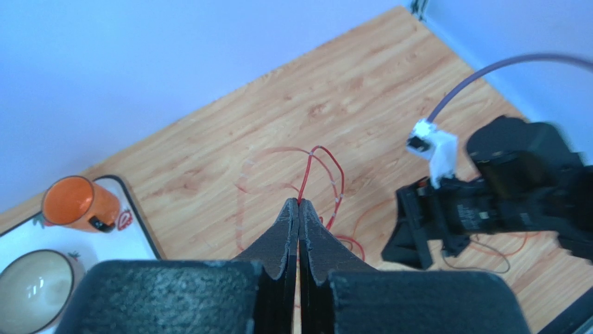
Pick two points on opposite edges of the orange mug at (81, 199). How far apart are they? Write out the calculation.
Real span ≈ 8.6 cm
Edge pixels: (76, 228), (86, 178)
Span in the image = √((86 - 76)² + (228 - 178)²) = 51 px
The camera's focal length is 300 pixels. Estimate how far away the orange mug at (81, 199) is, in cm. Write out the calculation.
Distance = focal length × real span / span in the image = 300 × 8.6 / 51 = 50.6 cm
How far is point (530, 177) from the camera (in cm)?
25.0
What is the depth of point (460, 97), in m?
0.654
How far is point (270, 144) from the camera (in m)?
0.629
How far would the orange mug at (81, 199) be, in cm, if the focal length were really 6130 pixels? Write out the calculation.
Distance = focal length × real span / span in the image = 6130 × 8.6 / 51 = 1033.7 cm
